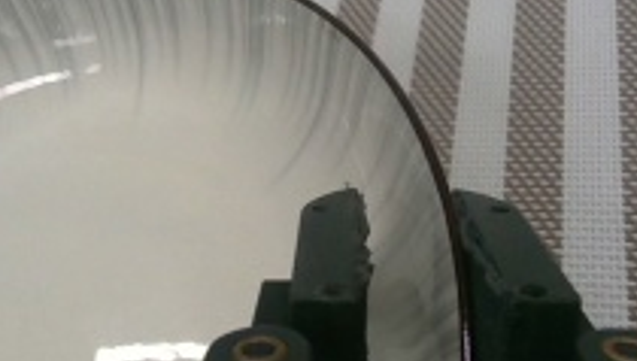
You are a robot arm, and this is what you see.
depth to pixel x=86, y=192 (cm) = 15.3
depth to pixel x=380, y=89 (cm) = 9.8
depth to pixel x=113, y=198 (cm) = 15.0
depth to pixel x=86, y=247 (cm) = 14.6
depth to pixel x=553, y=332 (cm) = 6.9
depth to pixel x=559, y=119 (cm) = 13.6
